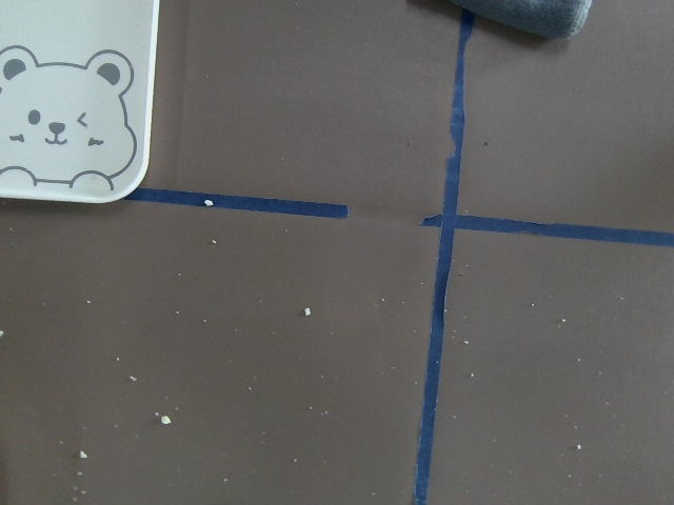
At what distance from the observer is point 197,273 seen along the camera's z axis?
351 mm

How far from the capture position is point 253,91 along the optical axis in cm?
35.1

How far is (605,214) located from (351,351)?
0.21 meters

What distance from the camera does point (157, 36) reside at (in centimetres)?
35.2

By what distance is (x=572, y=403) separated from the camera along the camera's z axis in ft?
1.14

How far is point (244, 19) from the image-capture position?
35.1 centimetres

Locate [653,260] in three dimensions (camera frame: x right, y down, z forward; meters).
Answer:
(0.224, 0.007, 0.345)

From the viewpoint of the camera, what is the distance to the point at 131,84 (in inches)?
13.83

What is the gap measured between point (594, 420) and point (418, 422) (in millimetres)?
125

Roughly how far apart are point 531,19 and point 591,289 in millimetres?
193

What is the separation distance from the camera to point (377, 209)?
1.144 feet

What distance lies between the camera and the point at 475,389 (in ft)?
1.14

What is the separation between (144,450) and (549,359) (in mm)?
298

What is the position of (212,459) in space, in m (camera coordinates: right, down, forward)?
(-0.091, 0.150, 0.350)

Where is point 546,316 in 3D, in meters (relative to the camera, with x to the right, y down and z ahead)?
(0.148, 0.046, 0.347)

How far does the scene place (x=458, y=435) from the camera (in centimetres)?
34.7

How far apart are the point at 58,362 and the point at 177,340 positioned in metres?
0.09

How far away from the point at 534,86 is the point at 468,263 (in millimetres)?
135
